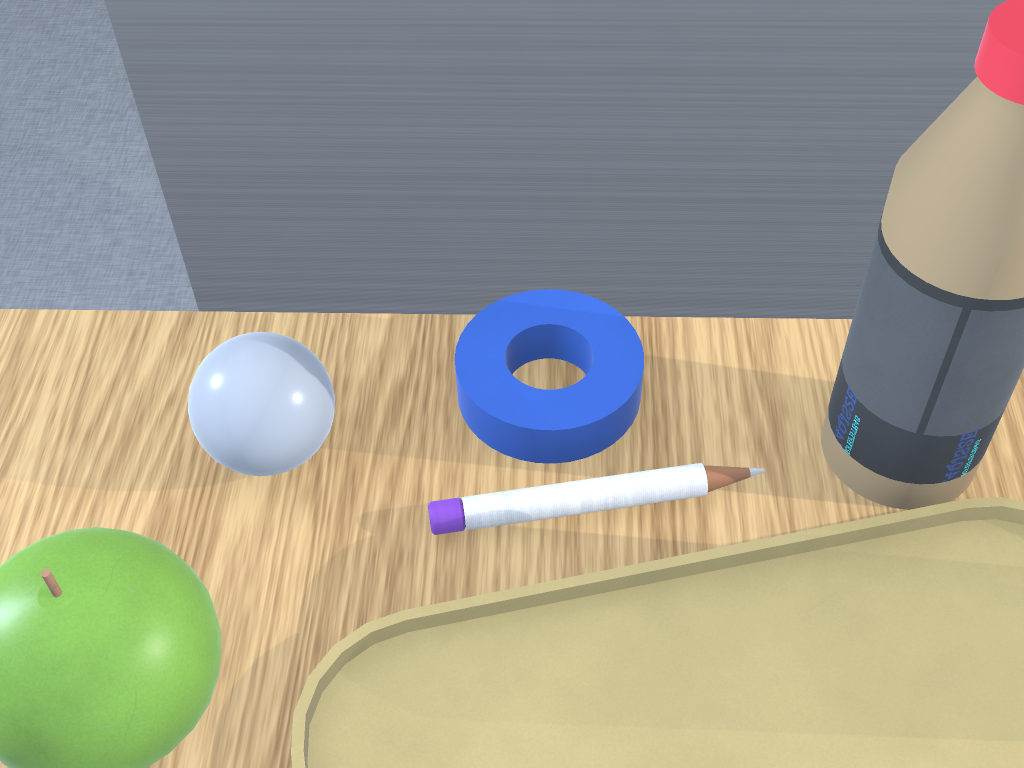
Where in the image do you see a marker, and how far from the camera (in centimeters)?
(581, 496), 40.9 centimeters

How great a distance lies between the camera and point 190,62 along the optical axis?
75.7cm

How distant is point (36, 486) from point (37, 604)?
0.387 feet

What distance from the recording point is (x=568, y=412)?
0.422m

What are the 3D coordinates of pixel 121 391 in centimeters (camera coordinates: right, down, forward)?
(-14.7, 0.3, 45.7)

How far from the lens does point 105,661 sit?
12.46 inches

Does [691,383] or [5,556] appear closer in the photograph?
[5,556]

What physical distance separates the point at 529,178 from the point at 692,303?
0.552 feet

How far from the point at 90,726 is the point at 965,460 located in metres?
0.279

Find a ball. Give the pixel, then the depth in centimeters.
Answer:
[261, 404], 39.5 centimeters

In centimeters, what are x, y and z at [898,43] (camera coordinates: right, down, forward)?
(23.2, -20.5, 73.0)

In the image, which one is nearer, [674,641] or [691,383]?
[674,641]

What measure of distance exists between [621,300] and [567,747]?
573 millimetres

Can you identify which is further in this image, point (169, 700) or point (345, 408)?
point (345, 408)

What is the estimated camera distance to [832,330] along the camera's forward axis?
0.471m

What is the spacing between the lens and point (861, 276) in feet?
2.875

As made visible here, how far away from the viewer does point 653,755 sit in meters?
0.357

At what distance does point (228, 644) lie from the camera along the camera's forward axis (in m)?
0.387

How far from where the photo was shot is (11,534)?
41.6 centimetres
